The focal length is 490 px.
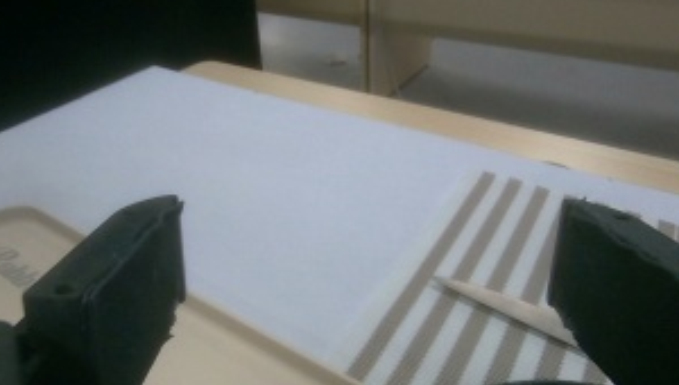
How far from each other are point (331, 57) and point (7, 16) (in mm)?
1587

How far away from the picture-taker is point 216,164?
47.3cm

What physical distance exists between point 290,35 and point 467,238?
2.510 m

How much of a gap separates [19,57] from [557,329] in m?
1.201

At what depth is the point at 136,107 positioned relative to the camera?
1.892ft

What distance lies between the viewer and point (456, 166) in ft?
1.502

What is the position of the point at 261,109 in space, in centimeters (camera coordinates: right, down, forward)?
(-9.1, -9.6, 56.8)

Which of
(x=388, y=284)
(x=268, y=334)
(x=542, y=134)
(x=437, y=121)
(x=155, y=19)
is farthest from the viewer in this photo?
(x=155, y=19)

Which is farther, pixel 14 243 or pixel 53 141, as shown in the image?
pixel 53 141

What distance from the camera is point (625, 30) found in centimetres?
151.3

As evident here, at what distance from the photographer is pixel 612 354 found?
8.3 cm

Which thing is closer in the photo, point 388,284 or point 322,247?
point 388,284

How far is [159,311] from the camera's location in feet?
0.271

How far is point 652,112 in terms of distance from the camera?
1998mm

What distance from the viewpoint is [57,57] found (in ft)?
3.726

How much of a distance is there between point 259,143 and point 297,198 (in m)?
0.107

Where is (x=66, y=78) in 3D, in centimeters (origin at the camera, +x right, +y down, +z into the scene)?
(-66.4, -27.8, 116.4)

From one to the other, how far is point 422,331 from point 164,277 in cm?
24.5

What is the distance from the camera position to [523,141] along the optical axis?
19.68 inches

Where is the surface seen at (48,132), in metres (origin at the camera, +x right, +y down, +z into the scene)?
(-0.323, -0.067, 0.531)

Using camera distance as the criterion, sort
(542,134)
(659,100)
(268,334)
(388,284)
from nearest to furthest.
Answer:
(268,334)
(388,284)
(542,134)
(659,100)

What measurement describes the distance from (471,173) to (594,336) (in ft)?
1.212

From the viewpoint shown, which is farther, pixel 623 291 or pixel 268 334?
pixel 268 334
